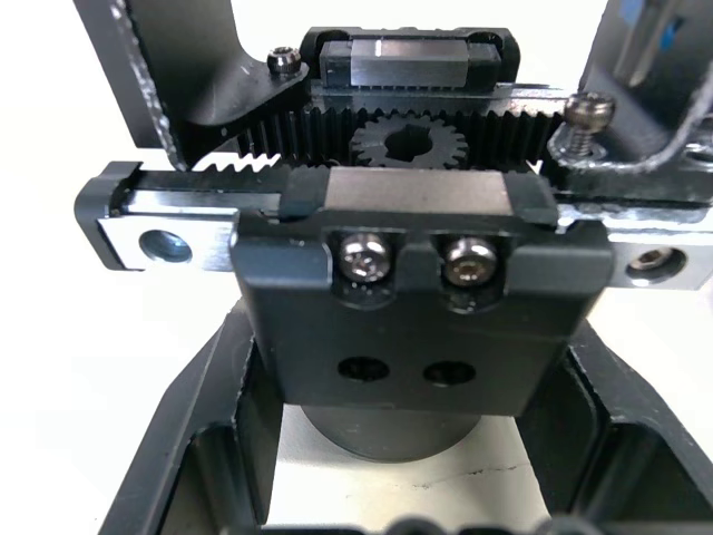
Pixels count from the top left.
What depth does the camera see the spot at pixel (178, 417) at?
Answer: 5.8 centimetres
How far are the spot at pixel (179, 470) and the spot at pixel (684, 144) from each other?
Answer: 7.1 centimetres
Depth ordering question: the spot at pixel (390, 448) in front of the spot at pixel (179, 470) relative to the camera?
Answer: no
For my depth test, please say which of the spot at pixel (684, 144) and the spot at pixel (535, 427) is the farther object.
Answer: the spot at pixel (535, 427)
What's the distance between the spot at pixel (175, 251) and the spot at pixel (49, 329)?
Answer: 8.9 centimetres
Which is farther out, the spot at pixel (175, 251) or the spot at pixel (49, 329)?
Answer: the spot at pixel (49, 329)
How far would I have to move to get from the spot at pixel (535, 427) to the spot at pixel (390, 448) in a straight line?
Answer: 2.9 centimetres
